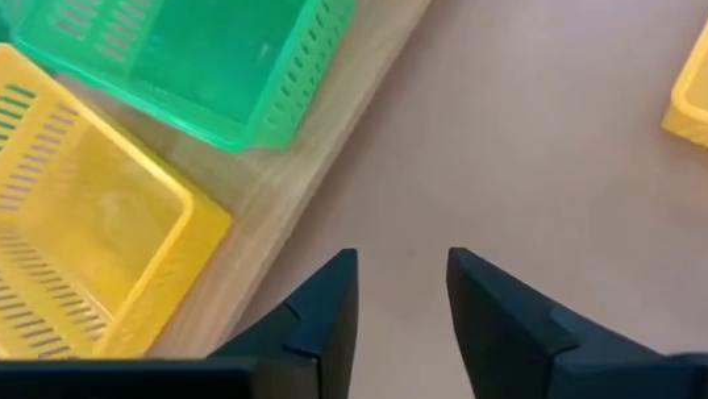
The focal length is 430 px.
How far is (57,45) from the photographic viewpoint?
0.25m

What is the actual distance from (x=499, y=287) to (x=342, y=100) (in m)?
0.19

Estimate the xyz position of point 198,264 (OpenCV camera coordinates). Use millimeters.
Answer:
(-91, 38, 254)

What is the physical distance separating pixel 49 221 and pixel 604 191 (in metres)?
0.35

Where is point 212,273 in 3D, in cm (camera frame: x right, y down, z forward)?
(-8.5, 4.5, 26.1)

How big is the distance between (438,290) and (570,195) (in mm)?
92

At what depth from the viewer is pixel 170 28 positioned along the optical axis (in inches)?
11.76

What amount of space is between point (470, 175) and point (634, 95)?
100 mm

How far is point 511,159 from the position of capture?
24.6 cm

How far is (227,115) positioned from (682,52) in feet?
0.88

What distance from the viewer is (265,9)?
27.8 cm

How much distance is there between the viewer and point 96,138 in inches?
11.87

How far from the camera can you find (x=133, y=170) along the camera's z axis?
294 millimetres

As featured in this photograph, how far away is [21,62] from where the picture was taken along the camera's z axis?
0.25 metres

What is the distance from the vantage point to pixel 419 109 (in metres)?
0.27

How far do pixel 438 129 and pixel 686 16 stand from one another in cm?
14.8

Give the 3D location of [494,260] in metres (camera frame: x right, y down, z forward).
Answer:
(0.081, 0.035, 0.241)

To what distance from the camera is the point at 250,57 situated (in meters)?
0.28
